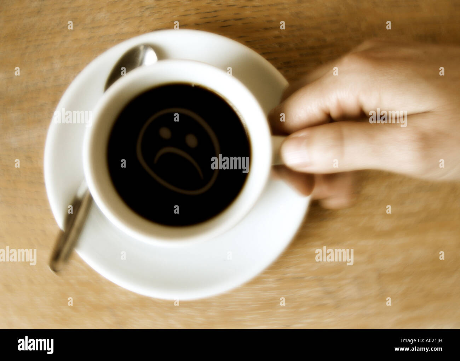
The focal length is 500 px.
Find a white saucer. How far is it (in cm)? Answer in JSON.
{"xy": [191, 258], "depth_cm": 27.3}
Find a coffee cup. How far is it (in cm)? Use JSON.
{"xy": [182, 164], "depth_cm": 28.5}
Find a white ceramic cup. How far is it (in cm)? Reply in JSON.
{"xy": [142, 85], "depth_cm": 26.5}
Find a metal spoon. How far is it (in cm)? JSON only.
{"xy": [84, 193], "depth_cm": 27.0}
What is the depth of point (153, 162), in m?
0.284
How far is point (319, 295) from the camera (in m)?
0.293
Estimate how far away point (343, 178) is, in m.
0.292
